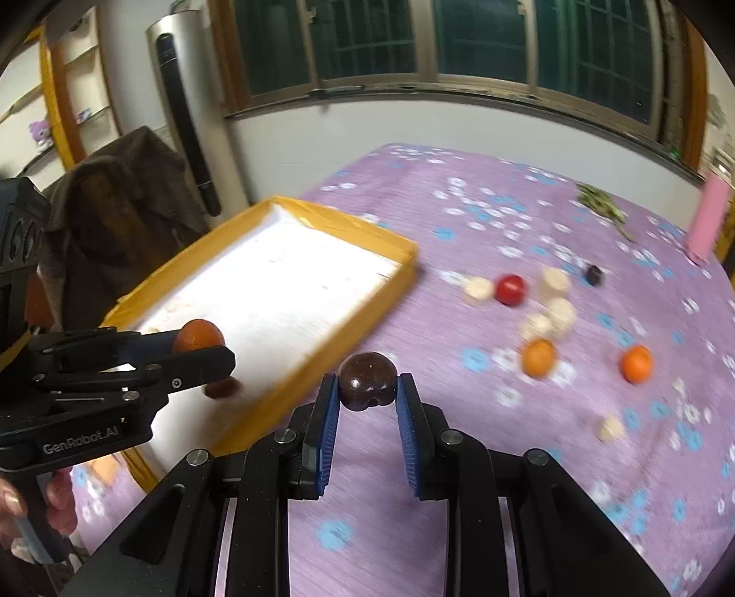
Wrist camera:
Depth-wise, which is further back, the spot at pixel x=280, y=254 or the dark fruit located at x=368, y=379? the spot at pixel x=280, y=254
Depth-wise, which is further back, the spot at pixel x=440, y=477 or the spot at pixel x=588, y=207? the spot at pixel x=588, y=207
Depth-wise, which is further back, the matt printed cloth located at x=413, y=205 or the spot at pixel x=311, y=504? the matt printed cloth located at x=413, y=205
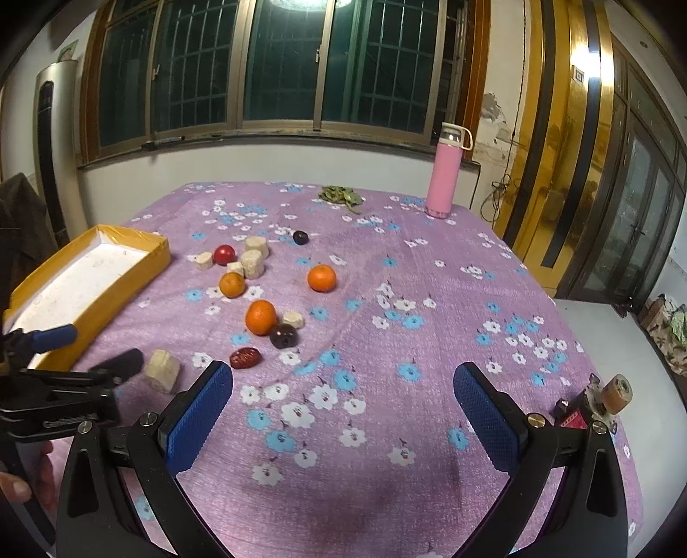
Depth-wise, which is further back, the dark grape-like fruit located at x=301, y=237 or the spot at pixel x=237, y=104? the spot at pixel x=237, y=104
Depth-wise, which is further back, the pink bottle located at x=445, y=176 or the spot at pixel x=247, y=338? the pink bottle located at x=445, y=176
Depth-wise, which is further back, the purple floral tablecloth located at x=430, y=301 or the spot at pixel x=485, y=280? the spot at pixel x=485, y=280
